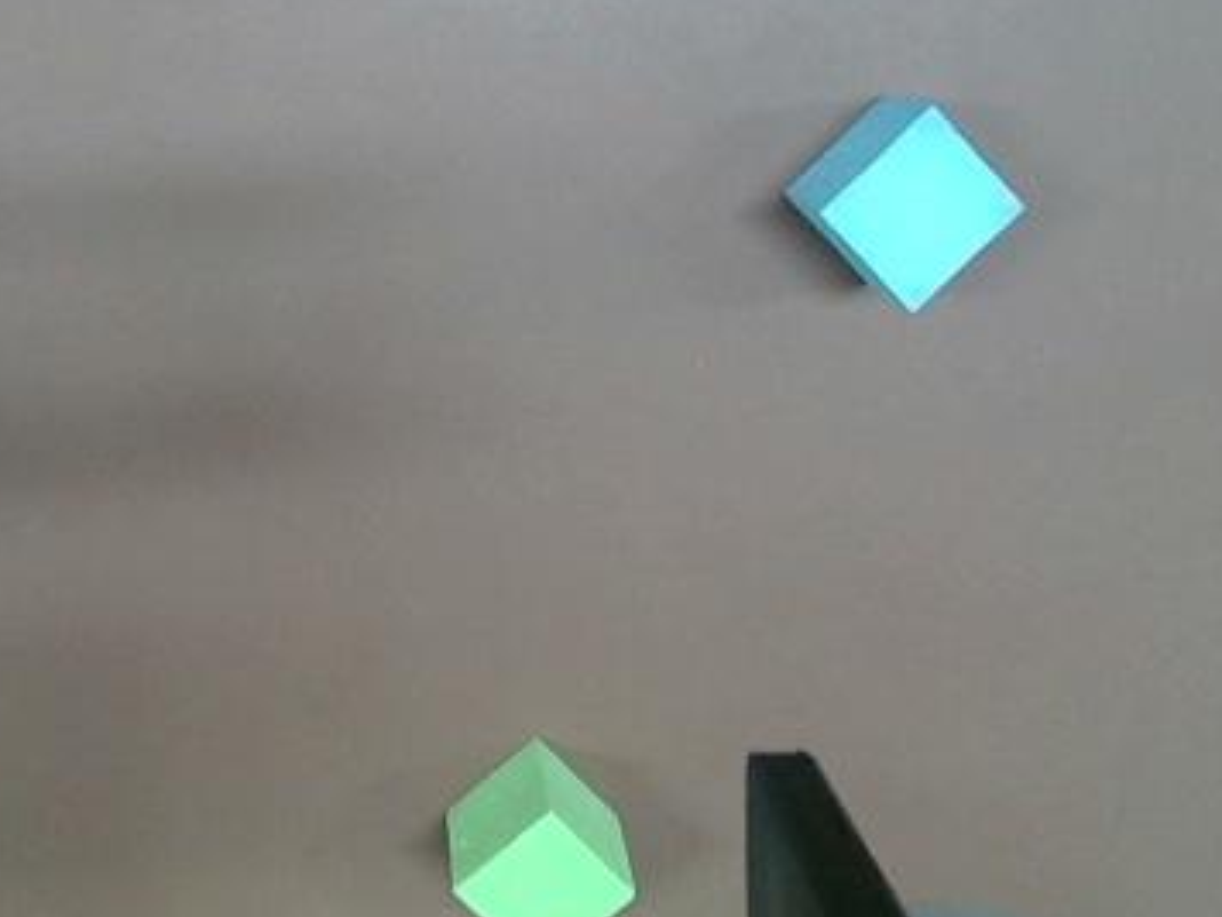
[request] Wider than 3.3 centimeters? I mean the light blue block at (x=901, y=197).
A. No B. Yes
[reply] B
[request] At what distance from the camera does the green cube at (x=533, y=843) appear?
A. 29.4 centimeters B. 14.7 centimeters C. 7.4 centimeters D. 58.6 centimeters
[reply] D
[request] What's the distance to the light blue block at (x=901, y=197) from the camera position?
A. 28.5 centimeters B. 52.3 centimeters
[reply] B
